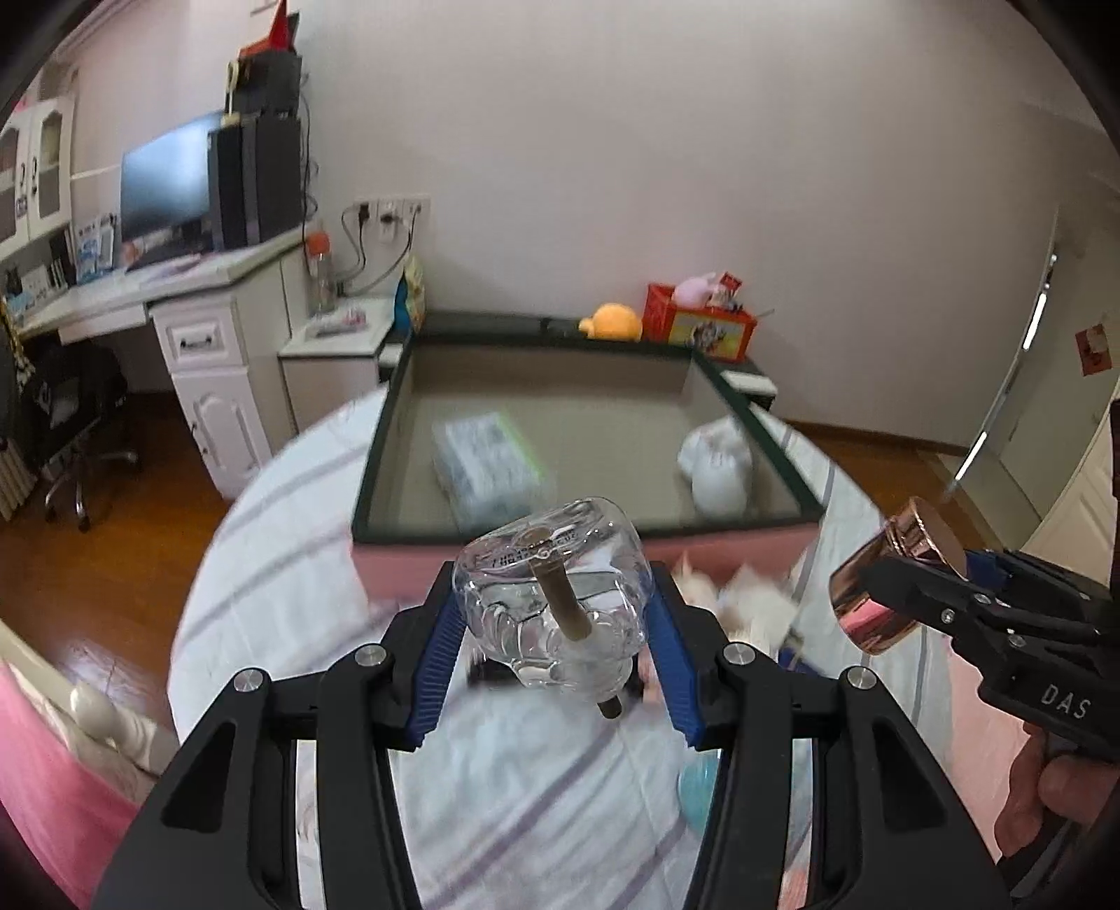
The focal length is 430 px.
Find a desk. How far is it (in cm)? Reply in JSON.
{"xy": [210, 280], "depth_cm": 69.0}
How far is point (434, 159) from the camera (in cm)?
103.3
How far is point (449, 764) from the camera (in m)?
0.158
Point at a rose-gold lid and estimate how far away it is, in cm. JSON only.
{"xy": [909, 539], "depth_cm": 11.5}
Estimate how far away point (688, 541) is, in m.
0.223
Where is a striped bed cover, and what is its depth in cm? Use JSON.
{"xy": [292, 561], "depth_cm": 22.7}
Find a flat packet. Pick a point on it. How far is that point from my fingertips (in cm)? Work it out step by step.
Where the fingertips would meet: at (548, 573), depth ~ 13.1 cm
Flat packet: at (485, 462), depth ~ 27.1 cm
Forward = object depth - fingertip depth = 27.1 - 13.1 = 14.0 cm
Right of the fingertips ~ -4.0 cm
Down from the fingertips ~ -3.4 cm
Straight-line distance = sqrt(forward**2 + right**2 + down**2) = sqrt(14.0**2 + (-4.0)**2 + (-3.4)**2) = 15.0 cm
